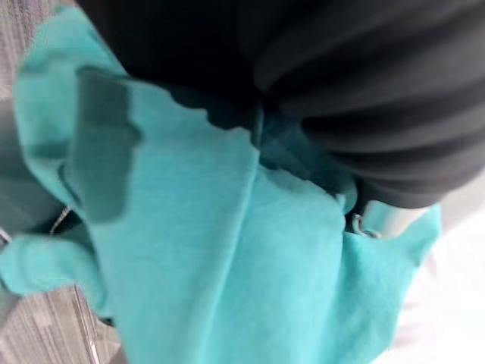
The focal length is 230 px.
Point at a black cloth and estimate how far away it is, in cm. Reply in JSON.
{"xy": [381, 79], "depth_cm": 5.5}
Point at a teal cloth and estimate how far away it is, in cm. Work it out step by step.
Location: (217, 257)
Edge pixels: (125, 348), (246, 129)
Size in the image = √((246 - 125)² + (348 - 129)²) = 250 px
Physical size ≈ 8.8 cm
Depth = focal length · physical size / size in the image = 230 · 8.8 / 250 = 8.1 cm
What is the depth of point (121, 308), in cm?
7.9
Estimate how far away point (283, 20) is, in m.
0.055
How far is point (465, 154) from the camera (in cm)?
6.8
